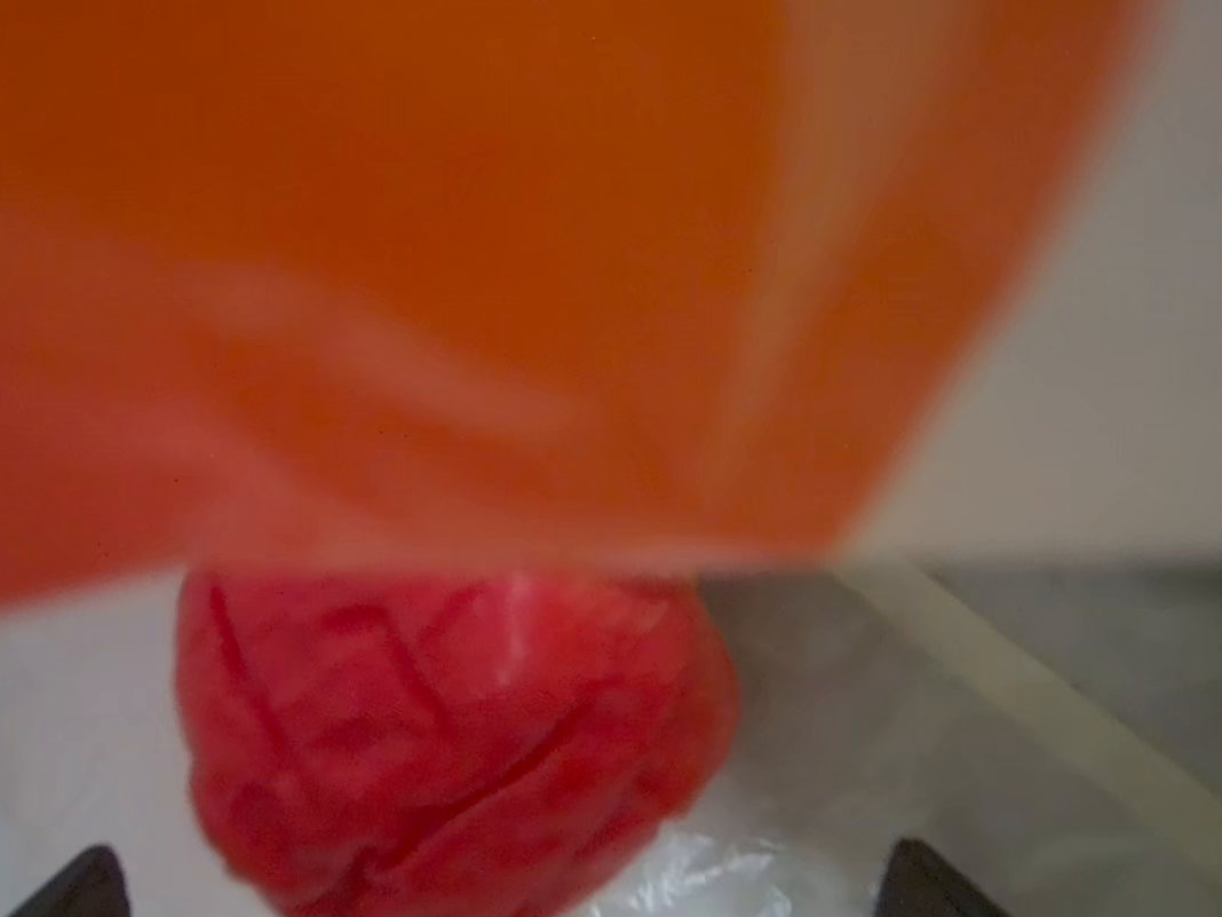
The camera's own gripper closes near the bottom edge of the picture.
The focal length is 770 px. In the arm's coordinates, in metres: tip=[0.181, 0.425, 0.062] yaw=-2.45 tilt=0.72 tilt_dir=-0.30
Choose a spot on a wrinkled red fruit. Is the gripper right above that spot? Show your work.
Wrinkled red fruit: at (449, 740)
Where the gripper would land: (497, 882)
Offset right in the picture ≈ 0.003 m
Offset up in the picture ≈ 0.019 m
Picture right, in the arm's axes = (cos(yaw), sin(yaw)) = (cos(-2.45), sin(-2.45)) = (-0.770, -0.638)
Picture up, in the arm's axes = (-sin(yaw), cos(yaw)) = (0.638, -0.770)
Move = offset right × picture right + offset up × picture up = 0.003 × (-0.770, -0.638) + 0.019 × (0.638, -0.770) = (0.010, -0.017) m
Goal = tip + move = (0.181, 0.425) + (0.010, -0.017) = (0.191, 0.408) m
Length of the move = √(0.010² + (-0.017)²) = 0.01972 m
Lined up (within 0.02 m)? 0.01972 < 0.02, so yes
